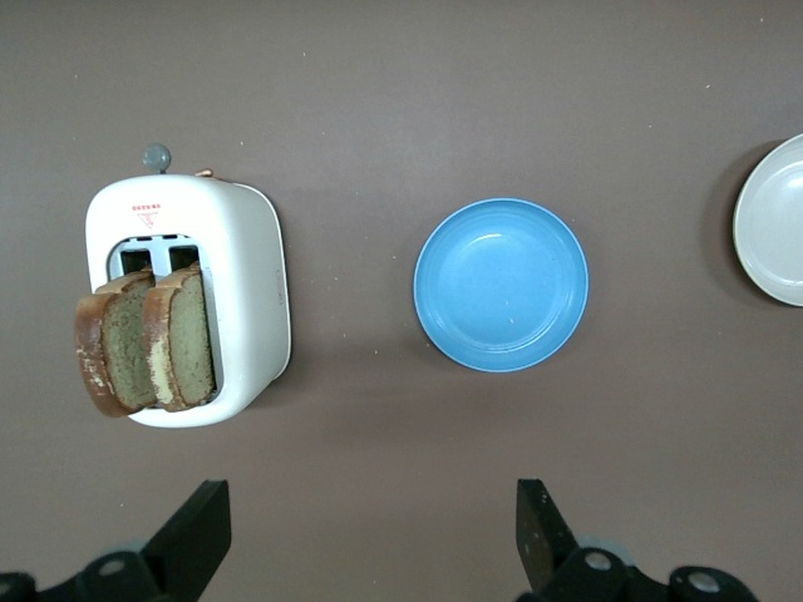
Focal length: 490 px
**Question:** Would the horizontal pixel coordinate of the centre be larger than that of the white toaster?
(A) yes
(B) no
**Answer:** A

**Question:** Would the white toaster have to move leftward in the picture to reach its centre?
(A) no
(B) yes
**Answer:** A

